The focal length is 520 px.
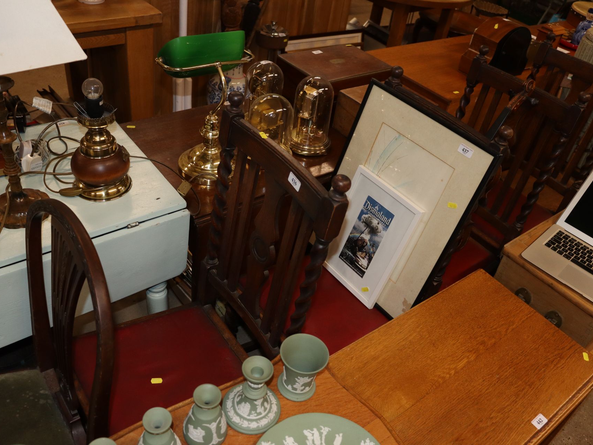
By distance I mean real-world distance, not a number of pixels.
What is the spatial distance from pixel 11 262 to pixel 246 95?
1032mm

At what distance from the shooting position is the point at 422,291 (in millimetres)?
1421

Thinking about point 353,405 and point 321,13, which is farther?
point 321,13

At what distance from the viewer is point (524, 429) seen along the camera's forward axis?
1.04 meters

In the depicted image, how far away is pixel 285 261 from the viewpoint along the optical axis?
1.18 metres

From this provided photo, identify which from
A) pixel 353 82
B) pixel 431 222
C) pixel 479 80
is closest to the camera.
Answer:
pixel 431 222

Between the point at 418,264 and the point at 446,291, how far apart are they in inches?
5.0

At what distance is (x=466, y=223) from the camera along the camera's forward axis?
1.29 m

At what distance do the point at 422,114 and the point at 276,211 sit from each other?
0.48 m

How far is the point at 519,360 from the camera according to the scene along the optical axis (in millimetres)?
1182

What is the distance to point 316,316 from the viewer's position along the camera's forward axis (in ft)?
4.81

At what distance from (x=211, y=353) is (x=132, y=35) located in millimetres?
1601

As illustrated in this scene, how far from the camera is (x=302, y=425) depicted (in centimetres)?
94

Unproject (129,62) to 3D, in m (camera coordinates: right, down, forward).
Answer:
(-0.76, -0.73, 2.37)

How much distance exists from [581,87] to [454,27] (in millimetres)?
2309

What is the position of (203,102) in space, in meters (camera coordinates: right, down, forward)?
(-0.55, -0.71, 3.06)

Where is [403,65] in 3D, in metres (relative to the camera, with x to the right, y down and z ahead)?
(0.50, -0.74, 2.42)

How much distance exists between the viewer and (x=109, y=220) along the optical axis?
4.47ft

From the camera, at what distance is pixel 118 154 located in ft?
4.53

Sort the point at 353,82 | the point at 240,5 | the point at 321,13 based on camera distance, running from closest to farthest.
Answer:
the point at 353,82, the point at 240,5, the point at 321,13

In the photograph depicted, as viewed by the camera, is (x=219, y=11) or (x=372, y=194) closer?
(x=372, y=194)

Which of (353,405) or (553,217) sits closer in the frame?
(353,405)

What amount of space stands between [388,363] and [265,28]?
211 centimetres
